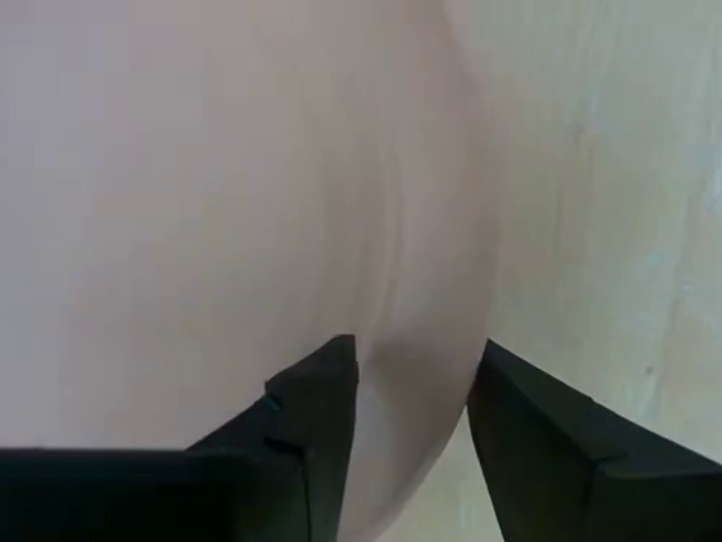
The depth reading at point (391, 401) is 120 millimeters.
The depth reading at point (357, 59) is 114 millimeters.
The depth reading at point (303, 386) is 78 millimeters.
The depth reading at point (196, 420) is 124 millimeters.
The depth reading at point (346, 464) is 93 millimeters.
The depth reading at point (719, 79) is 111 millimeters.
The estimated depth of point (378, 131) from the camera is 115 millimeters.
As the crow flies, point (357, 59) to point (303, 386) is 77 millimeters.
